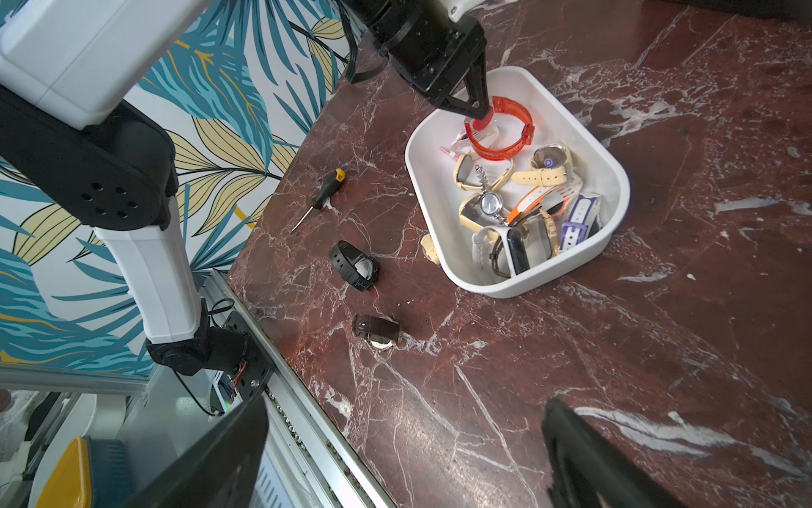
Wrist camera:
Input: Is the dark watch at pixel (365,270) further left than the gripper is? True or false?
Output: true
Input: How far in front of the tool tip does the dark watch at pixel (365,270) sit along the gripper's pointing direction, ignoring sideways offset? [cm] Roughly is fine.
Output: 29 centimeters
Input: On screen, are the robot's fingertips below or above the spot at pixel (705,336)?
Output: below
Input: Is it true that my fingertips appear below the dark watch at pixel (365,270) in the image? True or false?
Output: true
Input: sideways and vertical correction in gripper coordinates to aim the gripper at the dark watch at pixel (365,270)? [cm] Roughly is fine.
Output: 5 centimeters to the left / 12 centimeters down
